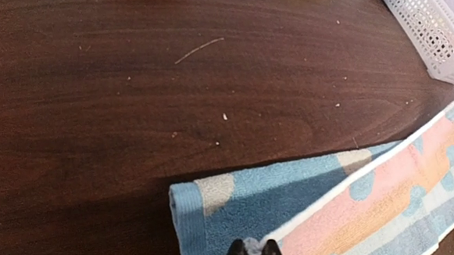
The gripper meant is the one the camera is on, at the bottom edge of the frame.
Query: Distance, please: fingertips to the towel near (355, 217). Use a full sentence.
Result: From the end effector fingertips to the towel near (355, 217) it is 11.9 cm.
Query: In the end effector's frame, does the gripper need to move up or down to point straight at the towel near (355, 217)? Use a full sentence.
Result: In the gripper's frame, pointing straight at the towel near (355, 217) requires the gripper to move down.
